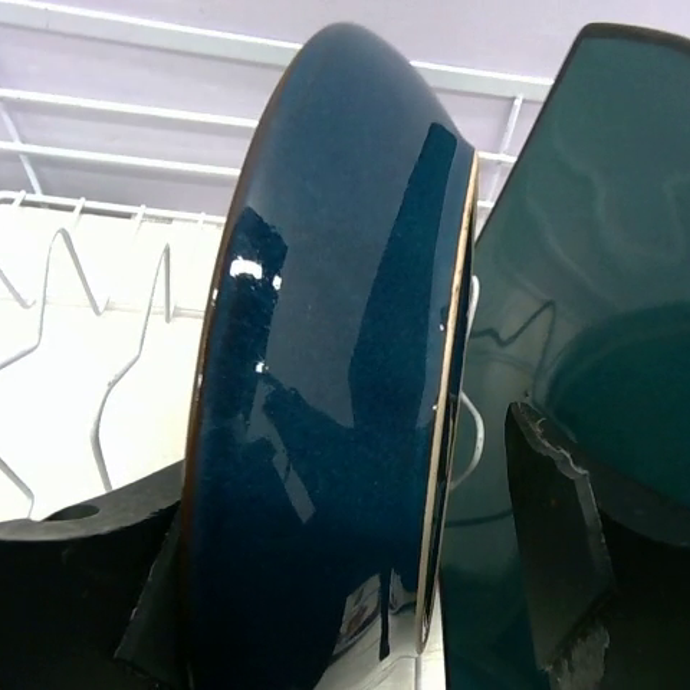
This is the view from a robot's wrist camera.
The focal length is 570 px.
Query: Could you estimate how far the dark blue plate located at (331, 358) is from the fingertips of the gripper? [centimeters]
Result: 7.7 cm
